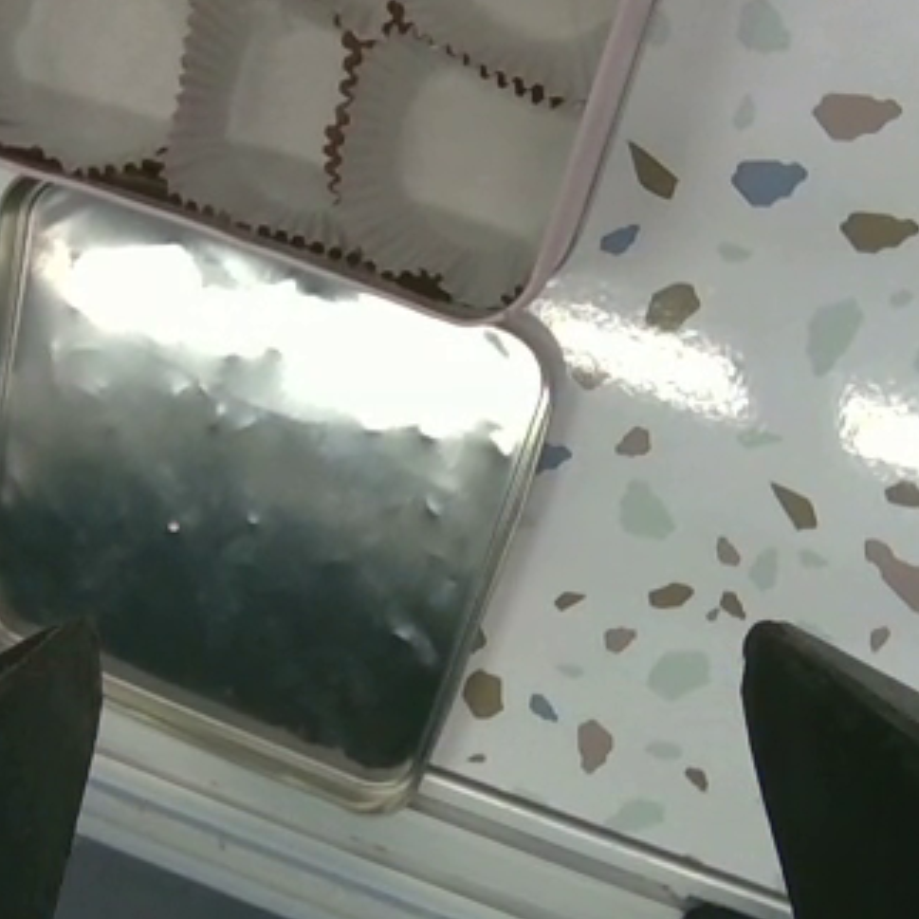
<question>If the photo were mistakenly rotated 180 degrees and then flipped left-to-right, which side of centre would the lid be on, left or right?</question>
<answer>left</answer>
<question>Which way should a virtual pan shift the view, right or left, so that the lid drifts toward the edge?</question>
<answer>right</answer>
